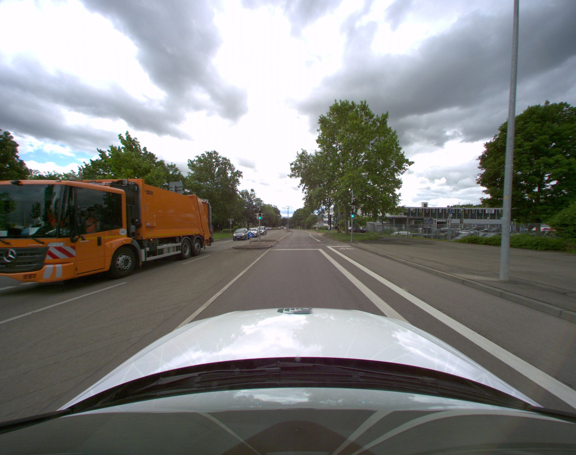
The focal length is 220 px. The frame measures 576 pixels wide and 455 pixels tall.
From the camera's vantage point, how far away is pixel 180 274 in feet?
23.9

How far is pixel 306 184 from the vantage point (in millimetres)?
27282

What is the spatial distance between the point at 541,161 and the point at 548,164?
1.40 feet

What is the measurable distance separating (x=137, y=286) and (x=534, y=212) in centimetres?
2374

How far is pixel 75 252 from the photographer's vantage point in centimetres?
544

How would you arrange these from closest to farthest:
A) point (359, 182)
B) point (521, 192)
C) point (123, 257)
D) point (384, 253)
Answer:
point (123, 257), point (384, 253), point (521, 192), point (359, 182)

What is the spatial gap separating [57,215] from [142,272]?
116 inches

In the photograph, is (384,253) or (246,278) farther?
(384,253)

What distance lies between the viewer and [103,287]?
18.9 ft

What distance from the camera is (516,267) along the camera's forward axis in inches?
279

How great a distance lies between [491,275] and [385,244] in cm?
1053

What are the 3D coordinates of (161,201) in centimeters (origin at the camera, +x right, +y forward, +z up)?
(-543, 894, 102)

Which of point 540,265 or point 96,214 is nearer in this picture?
point 96,214

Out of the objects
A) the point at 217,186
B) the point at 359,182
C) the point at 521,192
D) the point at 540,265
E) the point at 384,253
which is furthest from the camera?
the point at 217,186

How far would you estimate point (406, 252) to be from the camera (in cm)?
1123

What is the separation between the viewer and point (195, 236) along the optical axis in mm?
11909

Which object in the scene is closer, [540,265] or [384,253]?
[540,265]

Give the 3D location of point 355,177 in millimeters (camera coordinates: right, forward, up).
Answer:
(6155, 20878, 4669)

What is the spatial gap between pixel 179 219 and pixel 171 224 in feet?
2.51

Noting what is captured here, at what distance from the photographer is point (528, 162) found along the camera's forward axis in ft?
50.1

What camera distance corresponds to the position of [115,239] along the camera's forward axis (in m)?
6.60

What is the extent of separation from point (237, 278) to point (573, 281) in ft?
28.1

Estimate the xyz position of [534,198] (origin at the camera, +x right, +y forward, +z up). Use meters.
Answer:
(17.41, 15.48, 1.93)
